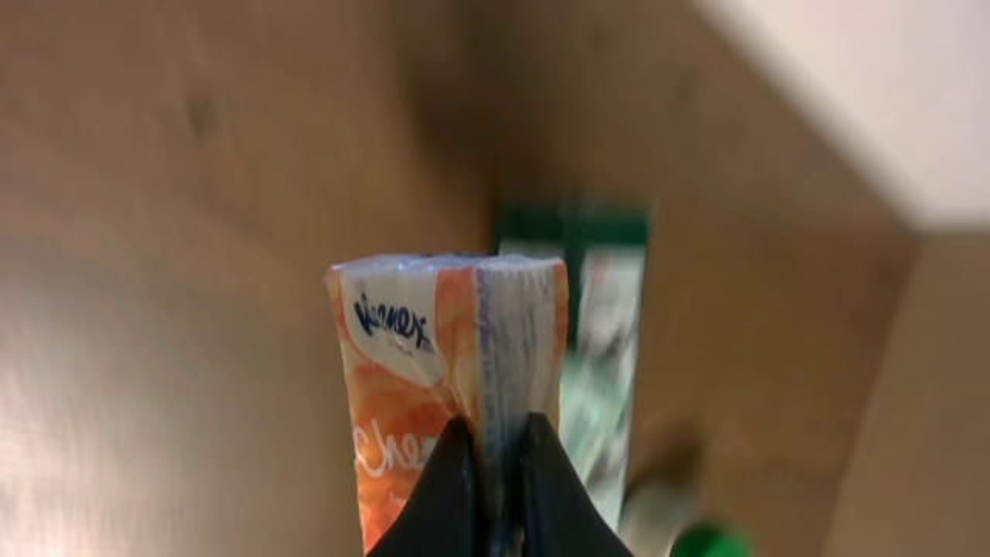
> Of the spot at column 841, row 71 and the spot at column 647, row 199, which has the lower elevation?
The spot at column 647, row 199.
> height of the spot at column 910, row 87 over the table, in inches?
~2.3 inches.
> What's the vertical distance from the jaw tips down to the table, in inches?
~8.6 inches.
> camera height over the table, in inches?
~11.7 inches.
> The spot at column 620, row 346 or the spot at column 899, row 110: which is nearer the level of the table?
The spot at column 620, row 346.
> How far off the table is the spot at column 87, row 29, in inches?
~0.0 inches.
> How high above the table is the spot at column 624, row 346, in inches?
~0.6 inches.
